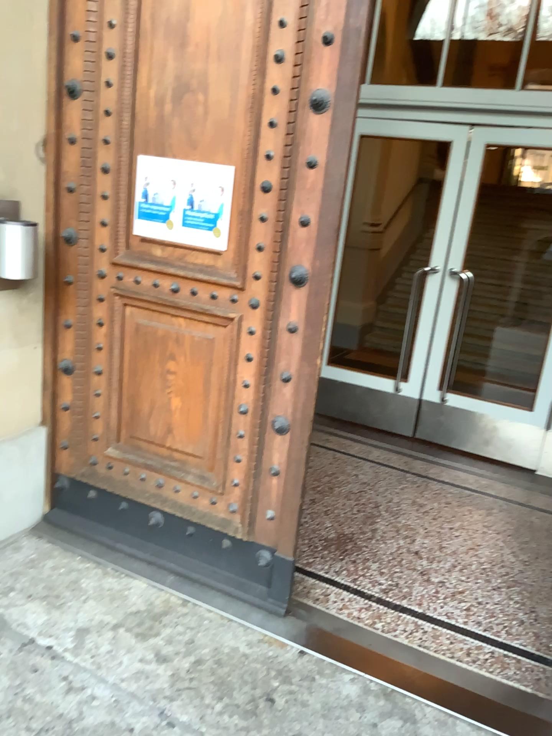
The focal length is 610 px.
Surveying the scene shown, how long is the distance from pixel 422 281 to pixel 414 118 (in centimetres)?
109

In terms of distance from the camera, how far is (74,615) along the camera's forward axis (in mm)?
2303

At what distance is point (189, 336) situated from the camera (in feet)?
8.01

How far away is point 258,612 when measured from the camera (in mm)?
2393

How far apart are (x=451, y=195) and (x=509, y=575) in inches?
96.3

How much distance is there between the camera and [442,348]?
4293mm

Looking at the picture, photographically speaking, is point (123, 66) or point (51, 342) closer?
point (123, 66)

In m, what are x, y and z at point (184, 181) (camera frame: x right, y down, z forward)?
(-0.35, -0.68, 2.33)

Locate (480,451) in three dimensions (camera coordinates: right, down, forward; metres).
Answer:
(1.45, 0.65, 4.33)

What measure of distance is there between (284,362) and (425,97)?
266cm

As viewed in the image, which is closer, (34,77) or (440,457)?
(34,77)

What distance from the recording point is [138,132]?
2373mm

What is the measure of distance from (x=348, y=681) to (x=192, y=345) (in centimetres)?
135

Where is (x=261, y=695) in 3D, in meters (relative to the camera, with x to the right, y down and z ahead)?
(-0.04, 1.10, 2.00)

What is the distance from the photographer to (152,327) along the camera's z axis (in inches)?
99.1

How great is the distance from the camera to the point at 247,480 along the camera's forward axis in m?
2.40

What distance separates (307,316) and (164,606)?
127cm

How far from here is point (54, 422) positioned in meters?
2.73

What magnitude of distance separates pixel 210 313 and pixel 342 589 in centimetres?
132

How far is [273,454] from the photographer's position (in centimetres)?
234

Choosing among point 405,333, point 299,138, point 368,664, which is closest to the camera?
point 299,138

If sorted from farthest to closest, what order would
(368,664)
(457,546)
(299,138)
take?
(457,546), (368,664), (299,138)

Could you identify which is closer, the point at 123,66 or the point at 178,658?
the point at 178,658
